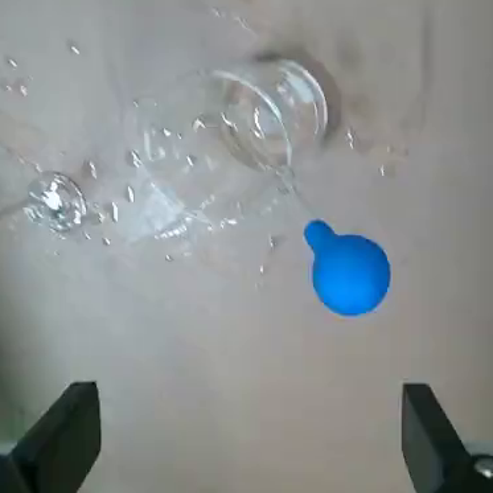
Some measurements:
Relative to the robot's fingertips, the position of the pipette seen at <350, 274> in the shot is higher.
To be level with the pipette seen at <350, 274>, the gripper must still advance 5.5cm.
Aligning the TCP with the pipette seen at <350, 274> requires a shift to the right.
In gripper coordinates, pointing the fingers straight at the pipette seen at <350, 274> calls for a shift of 3.6cm right and 2.2cm up.
